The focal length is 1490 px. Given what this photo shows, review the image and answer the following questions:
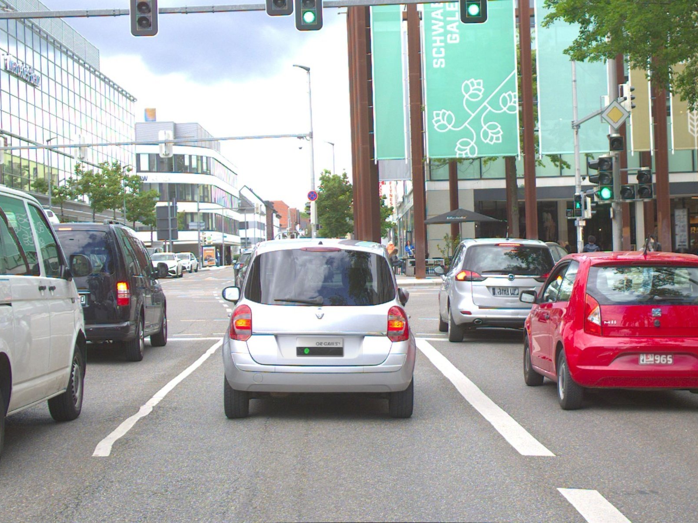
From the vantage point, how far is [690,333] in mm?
13162

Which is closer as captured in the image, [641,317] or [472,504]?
[472,504]

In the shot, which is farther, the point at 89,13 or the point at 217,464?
the point at 89,13

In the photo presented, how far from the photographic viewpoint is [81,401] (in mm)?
12562

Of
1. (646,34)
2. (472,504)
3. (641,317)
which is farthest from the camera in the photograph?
(646,34)

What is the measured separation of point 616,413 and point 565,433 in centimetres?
147

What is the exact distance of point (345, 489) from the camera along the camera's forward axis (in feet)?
30.3

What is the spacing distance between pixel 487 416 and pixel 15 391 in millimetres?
4689

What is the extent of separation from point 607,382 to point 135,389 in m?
5.35

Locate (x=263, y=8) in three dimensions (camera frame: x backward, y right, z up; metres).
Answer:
(-28.05, -1.61, 4.73)

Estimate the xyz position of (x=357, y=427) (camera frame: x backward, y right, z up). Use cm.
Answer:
(-1252, 7, -138)

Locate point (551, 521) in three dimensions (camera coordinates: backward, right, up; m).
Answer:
(-8.22, 1.11, -1.43)

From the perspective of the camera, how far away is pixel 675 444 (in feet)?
37.9

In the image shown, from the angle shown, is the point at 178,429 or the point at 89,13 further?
the point at 89,13

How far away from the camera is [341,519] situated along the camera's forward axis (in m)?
8.26

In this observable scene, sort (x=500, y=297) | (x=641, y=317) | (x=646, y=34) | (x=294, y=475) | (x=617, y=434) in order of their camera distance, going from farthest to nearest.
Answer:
(x=500, y=297) → (x=646, y=34) → (x=641, y=317) → (x=617, y=434) → (x=294, y=475)

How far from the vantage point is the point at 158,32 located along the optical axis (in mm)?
27776

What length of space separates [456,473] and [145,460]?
2224 millimetres

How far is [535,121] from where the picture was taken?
61507 millimetres

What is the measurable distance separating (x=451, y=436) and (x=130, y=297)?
797cm

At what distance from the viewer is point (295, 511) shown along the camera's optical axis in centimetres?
846

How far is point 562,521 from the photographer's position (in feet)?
26.8

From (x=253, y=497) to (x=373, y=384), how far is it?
3.42 m
